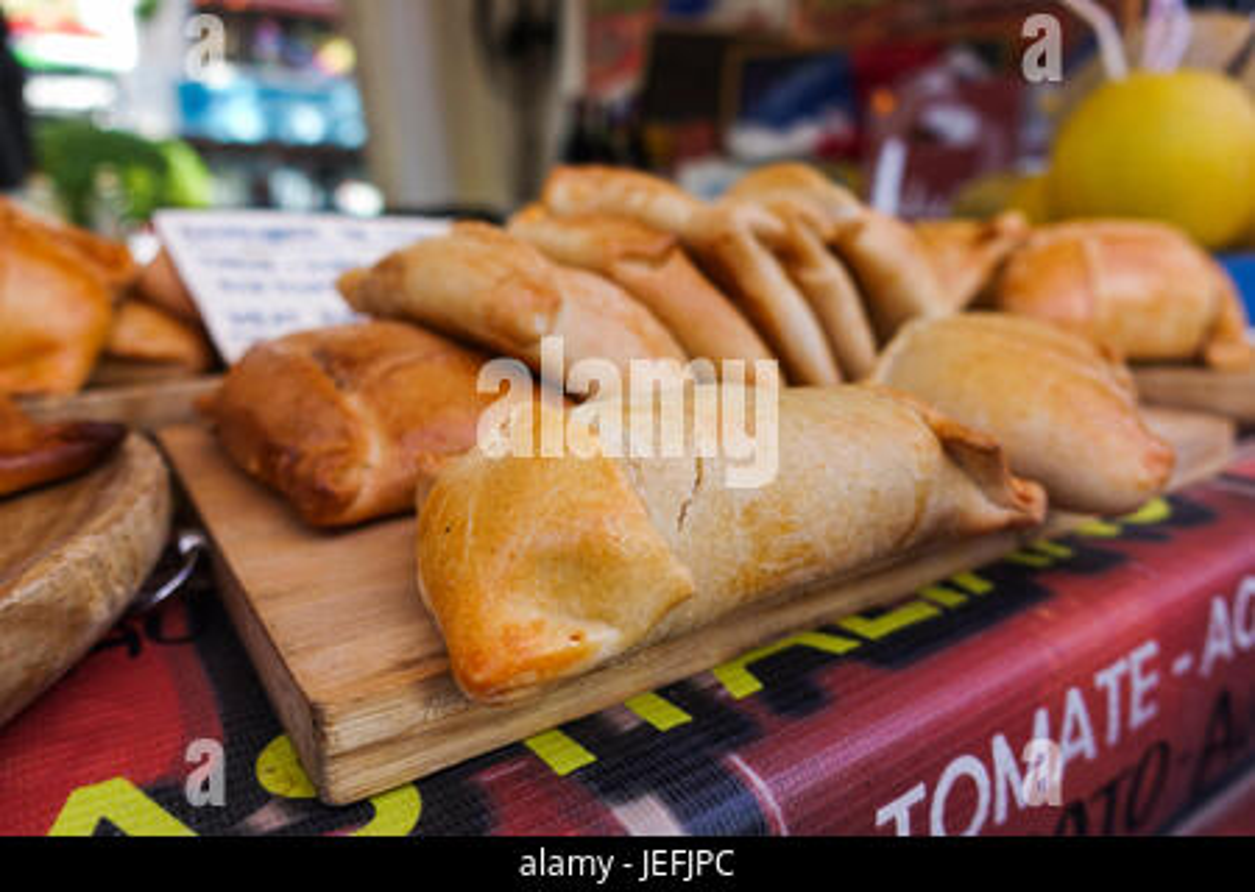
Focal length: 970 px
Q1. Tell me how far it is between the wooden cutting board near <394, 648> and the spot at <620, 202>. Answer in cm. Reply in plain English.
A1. Looks like 22.4 cm.

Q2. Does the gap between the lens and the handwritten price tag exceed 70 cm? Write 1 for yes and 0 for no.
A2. 0

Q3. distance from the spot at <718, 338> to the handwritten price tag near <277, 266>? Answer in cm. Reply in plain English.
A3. Close to 25.5 cm.

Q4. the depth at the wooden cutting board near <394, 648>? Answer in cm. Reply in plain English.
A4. That's 24.4 cm.

